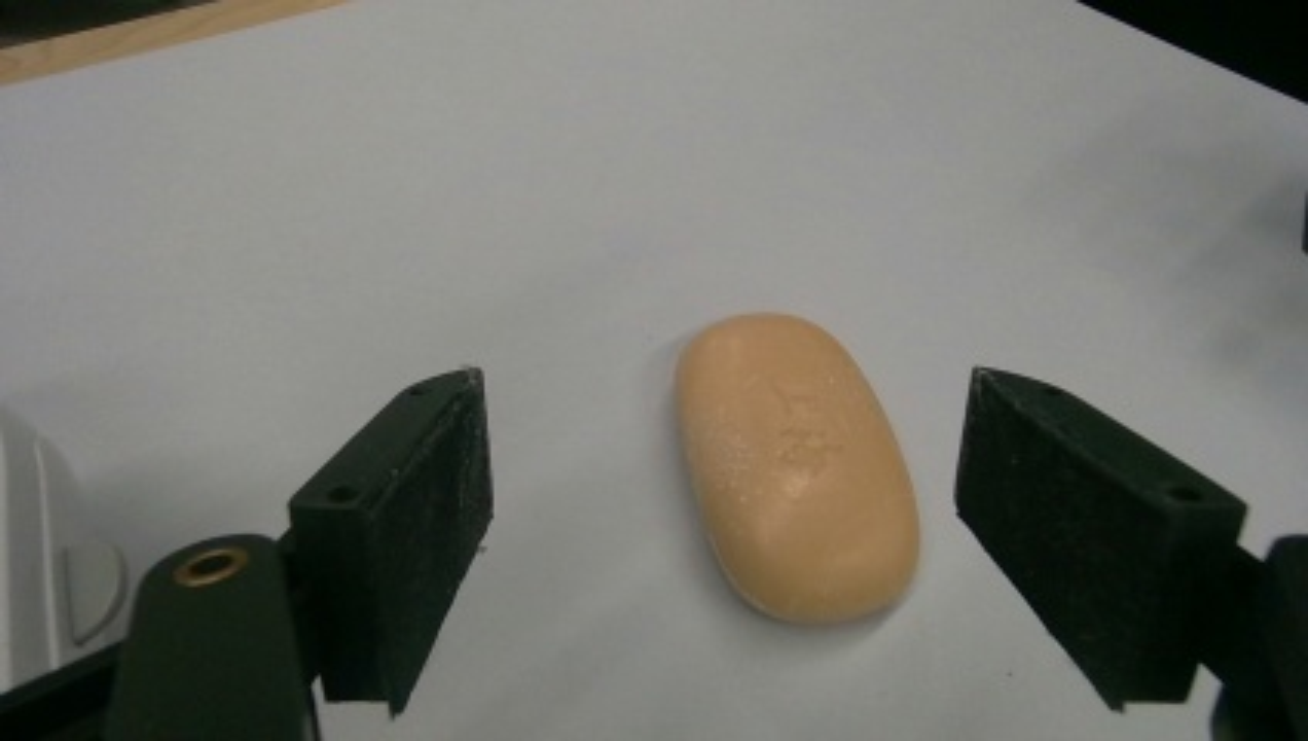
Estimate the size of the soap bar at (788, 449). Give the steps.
Actual span ≈ 8.7 cm
Endpoints: (745, 317), (845, 619)
Apparent span = √((845 - 745)² + (619 - 317)²) = 318 px
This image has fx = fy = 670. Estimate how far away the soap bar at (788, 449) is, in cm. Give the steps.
Depth = focal length · actual span / apparent span = 670 · 8.7 / 318 = 18.3 cm
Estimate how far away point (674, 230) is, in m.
0.255
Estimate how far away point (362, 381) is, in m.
0.205
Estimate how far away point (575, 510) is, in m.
0.185
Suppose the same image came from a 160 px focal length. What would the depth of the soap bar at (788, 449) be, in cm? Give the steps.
Depth = focal length · actual span / apparent span = 160 · 8.7 / 318 = 4.4 cm
